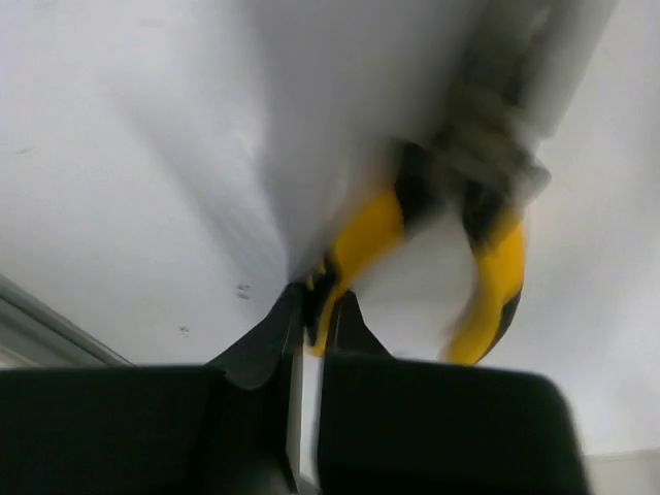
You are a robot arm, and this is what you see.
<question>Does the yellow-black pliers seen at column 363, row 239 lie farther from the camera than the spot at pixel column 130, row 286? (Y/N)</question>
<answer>N</answer>
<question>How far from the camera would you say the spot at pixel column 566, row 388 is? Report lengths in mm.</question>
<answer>195 mm</answer>
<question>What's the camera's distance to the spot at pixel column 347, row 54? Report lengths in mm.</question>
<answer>84 mm</answer>
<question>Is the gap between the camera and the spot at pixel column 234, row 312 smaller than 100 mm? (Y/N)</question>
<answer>N</answer>
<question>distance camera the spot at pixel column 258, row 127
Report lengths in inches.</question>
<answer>3.8 in</answer>
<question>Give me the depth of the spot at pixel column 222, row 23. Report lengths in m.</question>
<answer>0.080 m</answer>
